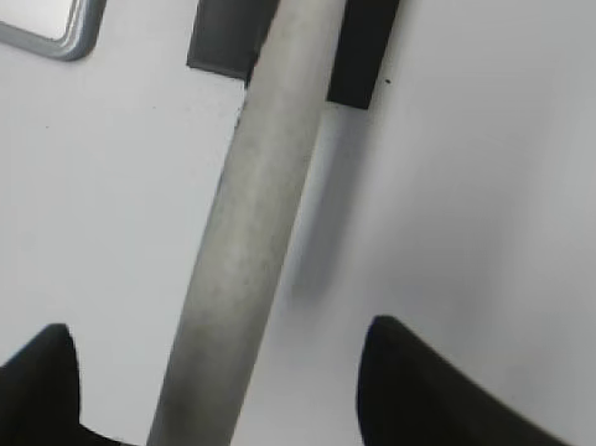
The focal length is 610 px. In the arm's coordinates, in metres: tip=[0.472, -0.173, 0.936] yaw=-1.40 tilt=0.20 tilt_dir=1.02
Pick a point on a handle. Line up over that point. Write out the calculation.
Handle: at (244, 233)
Spot straight below the gripper: (223, 360)
Gap right in the picture ≈ 0.005 m
Gap up in the picture ≈ 0.027 m
Picture right, in the arm's axes = (cos(yaw), sin(yaw)) = (cos(-1.40), sin(-1.40)) = (0.170, -0.985)
Picture up, in the arm's axes = (-sin(yaw), cos(yaw)) = (0.985, 0.170)
Move = gap right × picture right + gap up × picture up = 0.005 × (0.170, -0.985) + 0.027 × (0.985, 0.170) = (0.027, 0.000) m
Target = tip + move = (0.472, -0.173) + (0.027, 0.000) = (0.499, -0.173) m
Length of the move = √(0.027² + 0.000²) = 0.027 m
Lined up before the move (within 0.02 m)? 0.027 ≥ 0.02, so no
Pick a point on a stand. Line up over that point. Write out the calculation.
Stand: at (237, 16)
Spot straight below the gripper: (223, 360)
Gap right in the picture ≈ -0.013 m (measured parallel to the ground, though from here the point appears right of the landing spot)
Gap up in the picture ≈ 0.075 m
Picture right, in the arm's axes = (cos(yaw), sin(yaw)) = (cos(-1.40), sin(-1.40)) = (0.170, -0.985)
Picture up, in the arm's axes = (-sin(yaw), cos(yaw)) = (0.985, 0.170)
Move = gap right × picture right + gap up × picture up = -0.013 × (0.170, -0.985) + 0.075 × (0.985, 0.170) = (0.072, 0.026) m
Target = tip + move = (0.472, -0.173) + (0.072, 0.026) = (0.544, -0.147) m
Length of the move = √(0.072² + 0.026²) = 0.077 m
Lined up before the move (within 0.02 m)? 0.077 ≥ 0.02, so no
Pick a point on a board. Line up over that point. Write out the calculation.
Board: at (62, 36)
Spot straight below the gripper: (223, 360)
Gap right in the picture ≈ -0.085 m
Gap up in the picture ≈ 0.067 m
Picture right, in the arm's axes = (cos(yaw), sin(yaw)) = (cos(-1.40), sin(-1.40)) = (0.170, -0.985)
Picture up, in the arm's axes = (-sin(yaw), cos(yaw)) = (0.985, 0.170)
Move = gap right × picture right + gap up × picture up = -0.085 × (0.170, -0.985) + 0.067 × (0.985, 0.170) = (0.052, 0.095) m
Target = tip + move = (0.472, -0.173) + (0.052, 0.095) = (0.524, -0.078) m
Length of the move = √(0.052² + 0.095²) = 0.108 m
Lined up before the move (within 0.02 m)? 0.108 ≥ 0.02, so no
